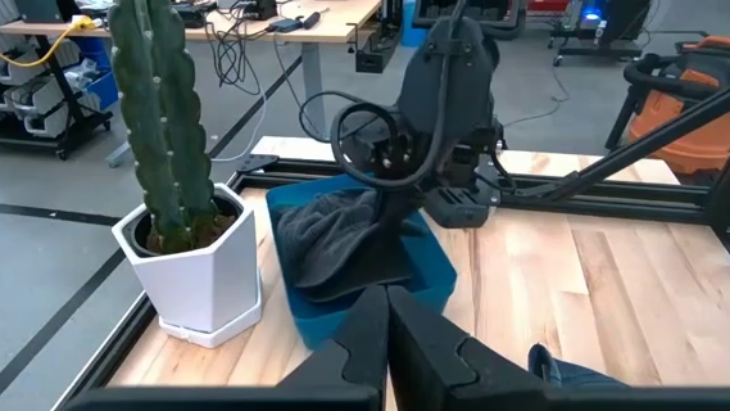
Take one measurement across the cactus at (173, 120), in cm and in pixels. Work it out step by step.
Physical size ≈ 6.0 cm
Edge pixels: (127, 130), (199, 115)
Apparent size = √((199 − 127)² + (130 − 115)²) = 74 px
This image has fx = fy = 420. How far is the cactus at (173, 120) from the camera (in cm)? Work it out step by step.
Distance from the camera = focal length × physical size ÷ apparent size = 420 × 6.0 ÷ 74 = 34.1 cm
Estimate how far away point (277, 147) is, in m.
0.833
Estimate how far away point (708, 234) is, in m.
0.590
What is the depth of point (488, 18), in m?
0.320
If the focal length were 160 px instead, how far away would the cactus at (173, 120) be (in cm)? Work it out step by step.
Distance from the camera = focal length × physical size ÷ apparent size = 160 × 6.0 ÷ 74 = 13.0 cm
